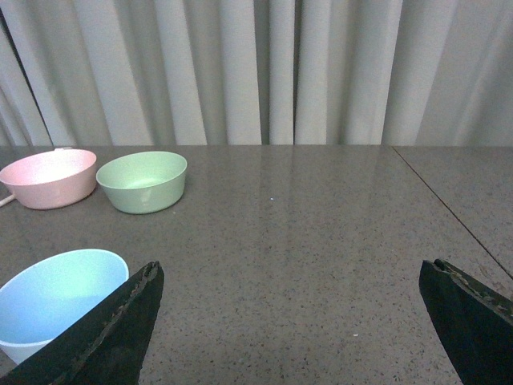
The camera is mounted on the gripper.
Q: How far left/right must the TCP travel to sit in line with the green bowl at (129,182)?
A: left by 20.0 centimetres
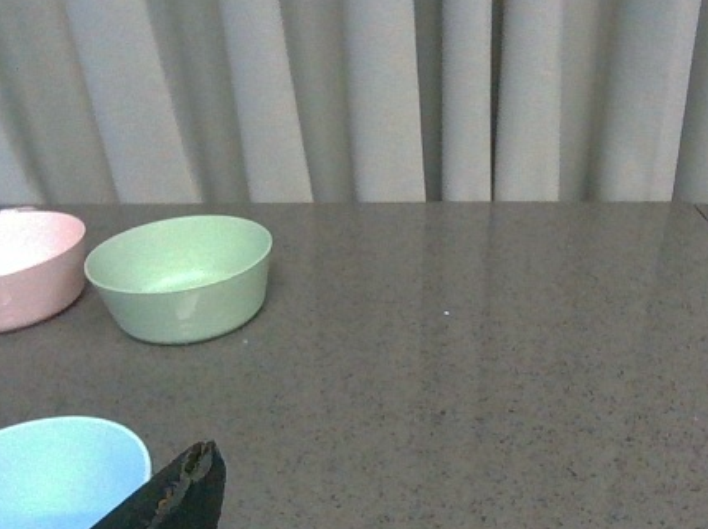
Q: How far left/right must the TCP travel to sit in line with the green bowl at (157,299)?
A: left by 16.1 centimetres
